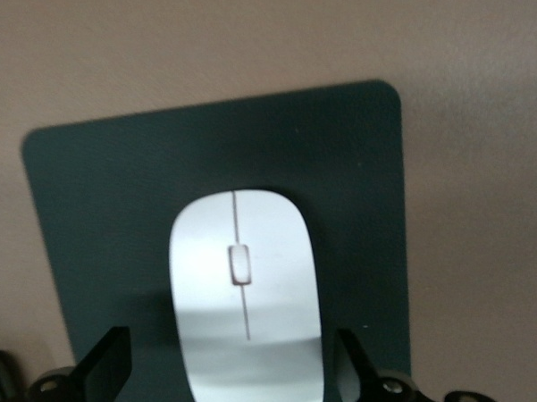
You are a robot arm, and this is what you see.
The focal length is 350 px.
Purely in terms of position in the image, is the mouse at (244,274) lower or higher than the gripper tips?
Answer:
Higher
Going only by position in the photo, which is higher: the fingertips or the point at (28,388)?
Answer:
The fingertips
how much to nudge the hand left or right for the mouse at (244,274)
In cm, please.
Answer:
Right by 0.7 cm
